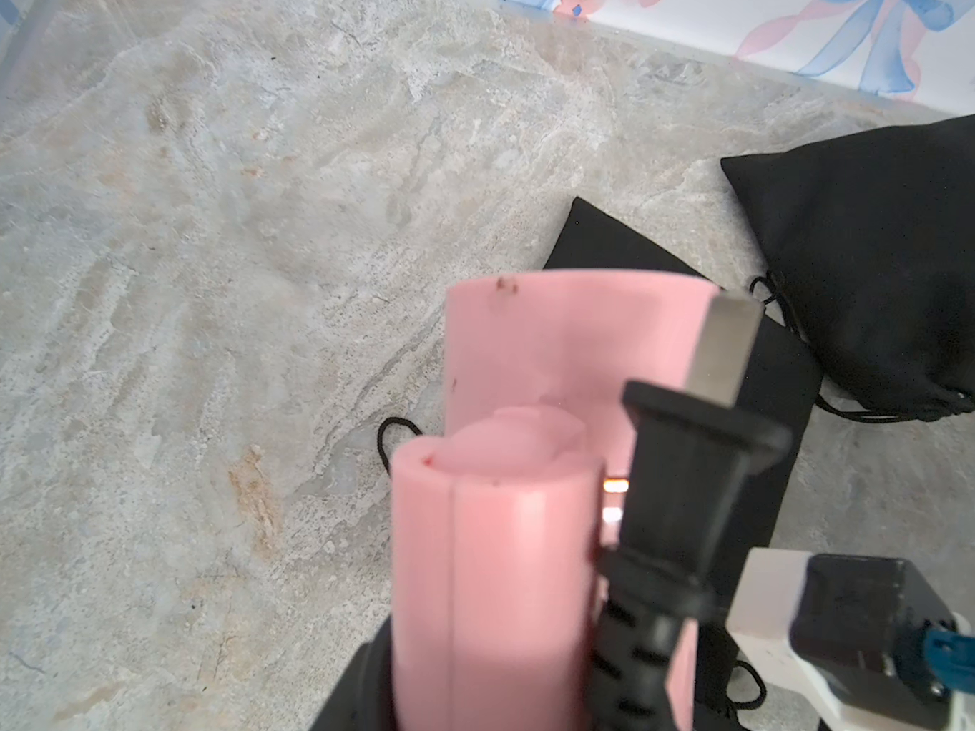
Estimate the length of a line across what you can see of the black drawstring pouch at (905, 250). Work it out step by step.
True size ≈ 19.1 cm
Edge pixels: (858, 133), (969, 410)
Size in pixels = √((969 − 858)² + (410 − 133)²) = 298 px
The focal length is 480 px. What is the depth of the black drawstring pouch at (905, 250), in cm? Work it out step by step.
Depth = focal length × true size / size in pixels = 480 × 19.1 / 298 = 30.8 cm
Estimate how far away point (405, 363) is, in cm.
29.9
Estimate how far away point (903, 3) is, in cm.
41.8
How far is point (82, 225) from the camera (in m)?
0.291
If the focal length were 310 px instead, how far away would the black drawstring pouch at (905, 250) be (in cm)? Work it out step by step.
Depth = focal length × true size / size in pixels = 310 × 19.1 / 298 = 19.9 cm
